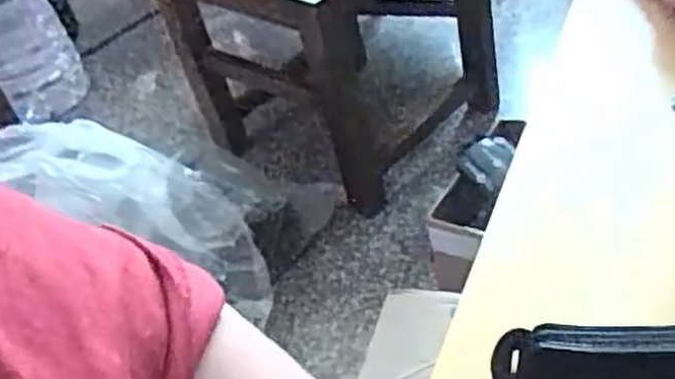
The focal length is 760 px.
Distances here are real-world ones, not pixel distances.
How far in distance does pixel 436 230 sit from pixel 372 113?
52.0cm

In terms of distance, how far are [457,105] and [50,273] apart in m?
1.373

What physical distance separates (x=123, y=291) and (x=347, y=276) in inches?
38.95

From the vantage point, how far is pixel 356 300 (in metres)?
1.210

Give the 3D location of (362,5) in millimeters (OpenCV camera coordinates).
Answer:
(65, -399, 1716)

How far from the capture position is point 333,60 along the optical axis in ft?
5.942

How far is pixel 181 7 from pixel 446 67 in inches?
30.47

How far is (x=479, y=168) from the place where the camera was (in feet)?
3.726

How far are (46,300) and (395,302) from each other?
2.400 feet

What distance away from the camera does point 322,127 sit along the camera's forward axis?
59.19 inches

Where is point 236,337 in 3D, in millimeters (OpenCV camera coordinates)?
(-39, 60, 311)

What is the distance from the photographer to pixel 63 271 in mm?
251

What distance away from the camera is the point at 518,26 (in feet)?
6.157

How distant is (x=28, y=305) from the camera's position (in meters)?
0.233

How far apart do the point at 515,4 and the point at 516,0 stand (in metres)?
0.020

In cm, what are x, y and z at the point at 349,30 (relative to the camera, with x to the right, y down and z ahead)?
(3.6, -34.8, 173.9)

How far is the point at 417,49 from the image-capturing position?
6.426 feet

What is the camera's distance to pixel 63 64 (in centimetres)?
186.0
